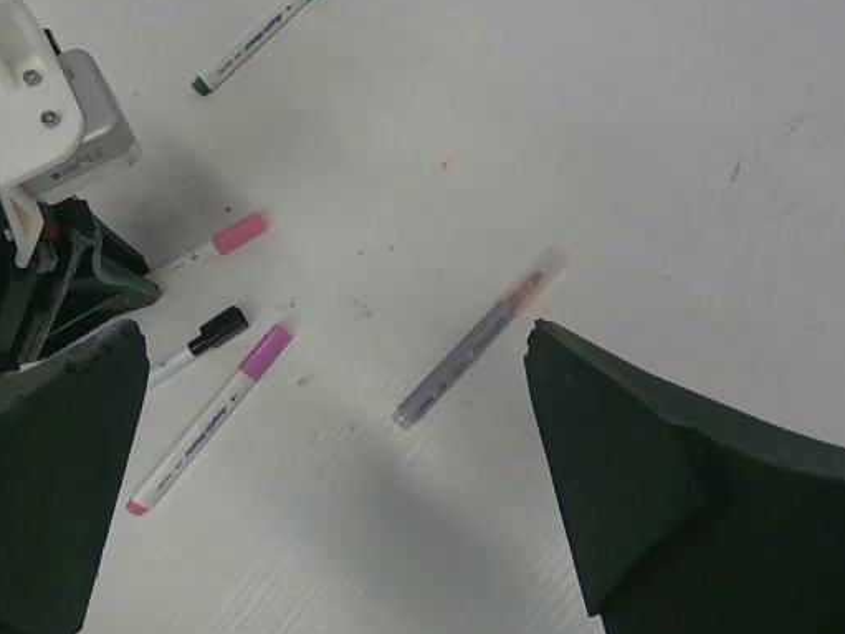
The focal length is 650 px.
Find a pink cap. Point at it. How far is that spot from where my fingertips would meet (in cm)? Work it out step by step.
Where the fingertips would meet: pixel (336, 336), depth ~ 14.9 cm
Pink cap: pixel (262, 358), depth ~ 34.4 cm
Forward = object depth - fingertip depth = 34.4 - 14.9 = 19.5 cm
Right of the fingertips ~ -4.2 cm
Down from the fingertips ~ 3.5 cm
Straight-line distance = sqrt(forward**2 + right**2 + down**2) = sqrt(19.5**2 + (-4.2)**2 + 3.5**2) = 20.3 cm
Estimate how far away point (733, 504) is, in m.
0.072
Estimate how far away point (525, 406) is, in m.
0.318
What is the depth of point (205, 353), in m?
0.358
